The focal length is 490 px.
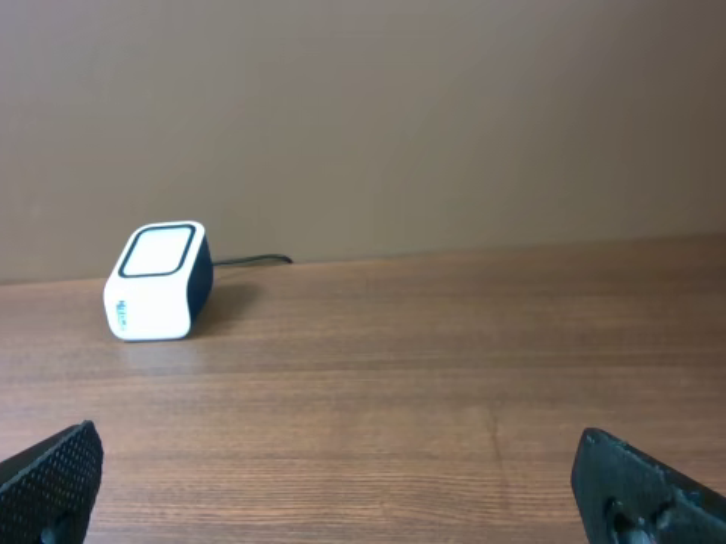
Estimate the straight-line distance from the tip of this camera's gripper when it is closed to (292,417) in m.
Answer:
0.296

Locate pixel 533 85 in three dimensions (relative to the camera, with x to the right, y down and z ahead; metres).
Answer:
(0.187, -0.206, 0.549)

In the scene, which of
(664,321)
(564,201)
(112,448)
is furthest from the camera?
(564,201)

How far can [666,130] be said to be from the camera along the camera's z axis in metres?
0.569

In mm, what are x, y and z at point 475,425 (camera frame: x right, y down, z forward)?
(81, 110, 357)

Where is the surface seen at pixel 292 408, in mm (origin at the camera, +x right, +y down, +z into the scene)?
(-56, 108, 386)

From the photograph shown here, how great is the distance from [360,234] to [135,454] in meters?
0.371

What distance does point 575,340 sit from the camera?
0.442 m

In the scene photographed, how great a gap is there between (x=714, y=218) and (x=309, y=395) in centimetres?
54.4

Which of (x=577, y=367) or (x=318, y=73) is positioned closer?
(x=577, y=367)

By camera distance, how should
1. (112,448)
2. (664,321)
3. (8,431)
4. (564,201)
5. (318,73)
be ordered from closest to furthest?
1. (112,448)
2. (8,431)
3. (664,321)
4. (318,73)
5. (564,201)

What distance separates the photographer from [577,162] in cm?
58.7

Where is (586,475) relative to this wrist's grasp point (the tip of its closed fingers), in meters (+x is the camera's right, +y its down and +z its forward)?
(0.046, 0.003, -0.002)

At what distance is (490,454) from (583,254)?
35.1 centimetres

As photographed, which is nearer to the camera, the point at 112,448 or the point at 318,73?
the point at 112,448

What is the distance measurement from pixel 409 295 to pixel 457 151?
182 mm

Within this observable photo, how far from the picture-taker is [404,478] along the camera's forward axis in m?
0.317

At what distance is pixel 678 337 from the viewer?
0.436 metres

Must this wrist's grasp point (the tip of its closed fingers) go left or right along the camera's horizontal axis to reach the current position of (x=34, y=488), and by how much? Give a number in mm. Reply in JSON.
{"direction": "left", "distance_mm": 45}

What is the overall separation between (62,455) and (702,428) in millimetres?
388

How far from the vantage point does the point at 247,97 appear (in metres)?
0.557

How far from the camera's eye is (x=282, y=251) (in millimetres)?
644

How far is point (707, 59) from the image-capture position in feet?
1.756

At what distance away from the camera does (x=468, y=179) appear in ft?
1.960

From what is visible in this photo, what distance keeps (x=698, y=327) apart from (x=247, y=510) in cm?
40.9

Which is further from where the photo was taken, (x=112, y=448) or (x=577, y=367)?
(x=577, y=367)

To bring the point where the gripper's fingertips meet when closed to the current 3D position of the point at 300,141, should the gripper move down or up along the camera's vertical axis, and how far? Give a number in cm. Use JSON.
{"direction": "up", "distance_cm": 19.0}
